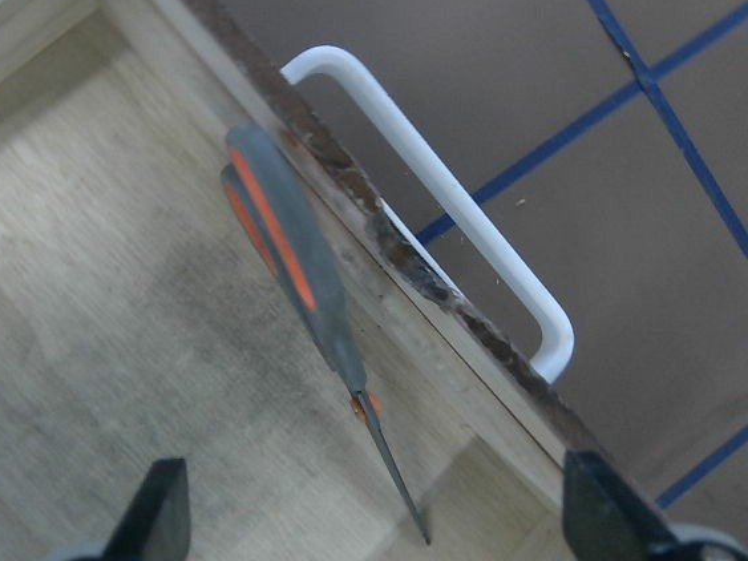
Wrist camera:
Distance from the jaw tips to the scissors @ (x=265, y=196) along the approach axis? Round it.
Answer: 2 in
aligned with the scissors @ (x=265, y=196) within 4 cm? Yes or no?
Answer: No
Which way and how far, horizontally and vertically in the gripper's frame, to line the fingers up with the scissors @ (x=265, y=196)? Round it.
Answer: Left 1 in and up 3 in
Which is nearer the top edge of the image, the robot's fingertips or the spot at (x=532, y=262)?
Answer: The spot at (x=532, y=262)
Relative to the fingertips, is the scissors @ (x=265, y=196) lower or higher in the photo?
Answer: Higher
